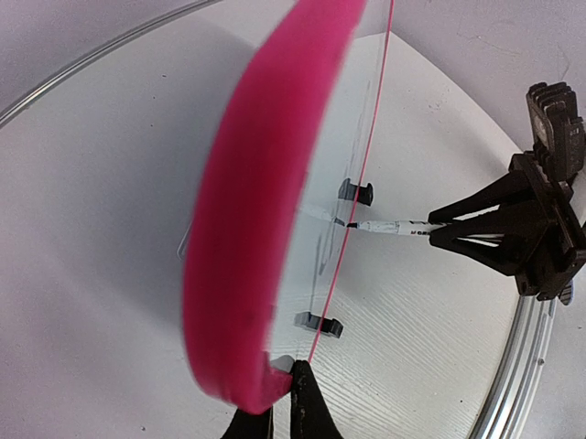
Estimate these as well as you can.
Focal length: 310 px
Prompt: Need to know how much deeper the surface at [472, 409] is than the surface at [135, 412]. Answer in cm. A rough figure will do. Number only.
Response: 8

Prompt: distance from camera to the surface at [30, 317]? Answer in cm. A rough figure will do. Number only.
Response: 22

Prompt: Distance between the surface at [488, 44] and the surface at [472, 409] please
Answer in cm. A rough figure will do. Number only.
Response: 64

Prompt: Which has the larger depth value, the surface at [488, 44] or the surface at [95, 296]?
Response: surface at [488, 44]

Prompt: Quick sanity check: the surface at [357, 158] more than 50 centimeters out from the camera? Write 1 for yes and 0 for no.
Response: 0

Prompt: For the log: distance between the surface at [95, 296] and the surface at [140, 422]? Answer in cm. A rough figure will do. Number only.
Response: 12

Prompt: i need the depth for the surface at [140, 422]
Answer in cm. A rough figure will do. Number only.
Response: 21

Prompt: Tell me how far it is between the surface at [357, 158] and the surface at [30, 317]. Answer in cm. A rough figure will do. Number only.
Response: 41

